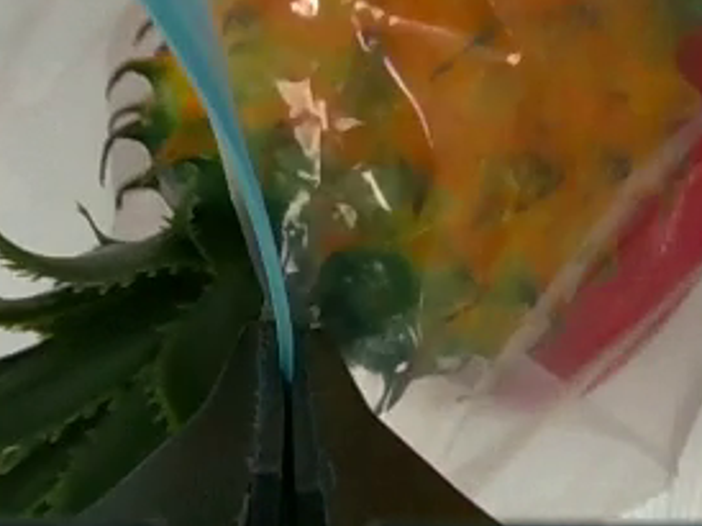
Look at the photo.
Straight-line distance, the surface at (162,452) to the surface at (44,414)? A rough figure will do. Roughly 7 cm.
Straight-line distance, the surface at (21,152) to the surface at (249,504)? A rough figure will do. Roughly 31 cm.
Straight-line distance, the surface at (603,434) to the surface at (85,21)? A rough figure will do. Roughly 23 cm.
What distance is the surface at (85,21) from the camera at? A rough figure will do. Roughly 36 cm.
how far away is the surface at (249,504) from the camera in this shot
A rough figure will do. Roughly 8 cm.
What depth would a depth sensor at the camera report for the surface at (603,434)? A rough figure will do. Roughly 32 cm.
